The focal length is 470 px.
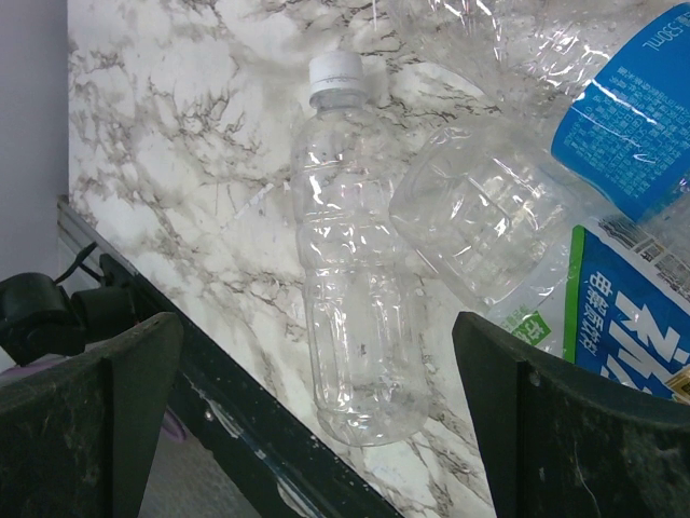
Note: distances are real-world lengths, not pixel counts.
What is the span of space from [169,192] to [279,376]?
22.6cm

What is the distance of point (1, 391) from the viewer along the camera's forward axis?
85 mm

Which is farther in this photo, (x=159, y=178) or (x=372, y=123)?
(x=159, y=178)

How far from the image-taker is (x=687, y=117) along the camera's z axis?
133 millimetres

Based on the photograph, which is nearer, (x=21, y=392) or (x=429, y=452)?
(x=21, y=392)

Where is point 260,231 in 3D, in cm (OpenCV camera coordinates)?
(-6.9, -2.2, 38.0)

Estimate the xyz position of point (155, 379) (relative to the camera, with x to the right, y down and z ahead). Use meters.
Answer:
(-0.052, 0.033, 0.126)

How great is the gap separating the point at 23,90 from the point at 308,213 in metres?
0.560

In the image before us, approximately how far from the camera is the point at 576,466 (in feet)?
0.252

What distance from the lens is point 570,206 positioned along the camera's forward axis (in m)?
0.166

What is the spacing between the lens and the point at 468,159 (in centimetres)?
18.4

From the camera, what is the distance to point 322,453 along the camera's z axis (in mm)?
362

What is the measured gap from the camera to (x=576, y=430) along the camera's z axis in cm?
7.7

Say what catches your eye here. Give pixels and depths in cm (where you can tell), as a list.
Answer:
- clear bottle [355,281]
- counter [176,163]: 46.0 cm

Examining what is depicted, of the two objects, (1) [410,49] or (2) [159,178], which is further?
(2) [159,178]

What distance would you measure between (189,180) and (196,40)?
0.410 ft

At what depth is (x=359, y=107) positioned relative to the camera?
0.894 feet

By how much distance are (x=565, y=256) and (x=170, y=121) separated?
0.409 metres
